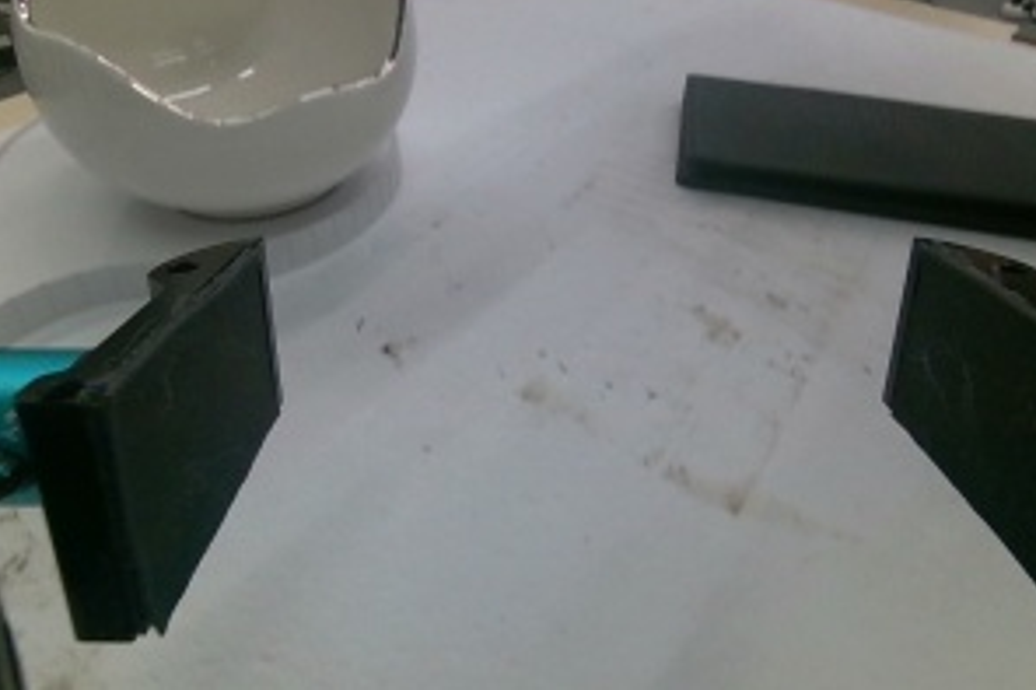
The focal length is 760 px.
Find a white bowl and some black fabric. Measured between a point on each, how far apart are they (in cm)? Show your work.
White bowl: pixel (211, 1), depth ≈ 30.9 cm
Black fabric: pixel (943, 166), depth ≈ 34.4 cm
Difference in the image plane ≈ 32.5 cm
Depth difference = 34.4 − 30.9 = 3.5 cm
Straight-line distance = √(difference in the image plane² + depth difference²) = √(32.5² + 3.5²) = 32.7 cm
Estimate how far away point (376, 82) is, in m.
0.259
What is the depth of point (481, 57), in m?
0.459
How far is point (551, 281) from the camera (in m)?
0.291
